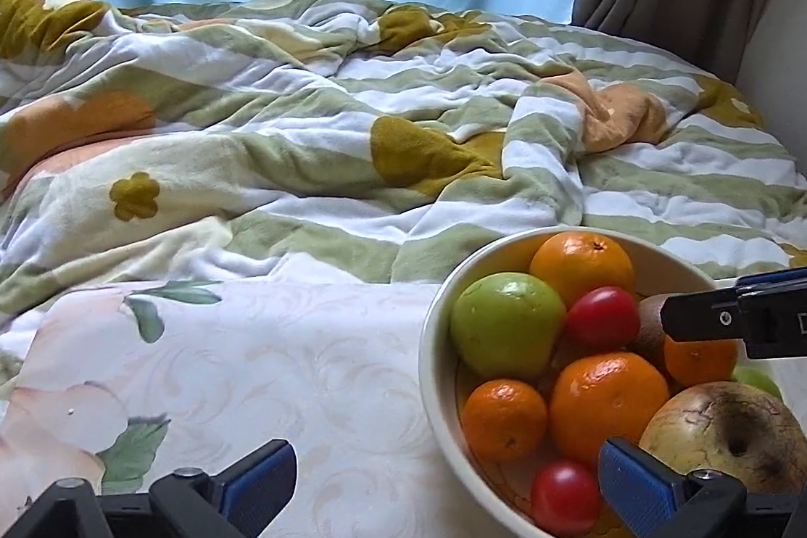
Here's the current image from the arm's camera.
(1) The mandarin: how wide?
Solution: approximately 37 mm
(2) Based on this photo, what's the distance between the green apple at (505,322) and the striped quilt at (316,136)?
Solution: approximately 481 mm
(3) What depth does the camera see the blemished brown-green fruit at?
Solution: approximately 170 mm
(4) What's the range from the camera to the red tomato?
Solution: approximately 235 mm
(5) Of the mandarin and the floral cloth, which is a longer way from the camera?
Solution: the floral cloth
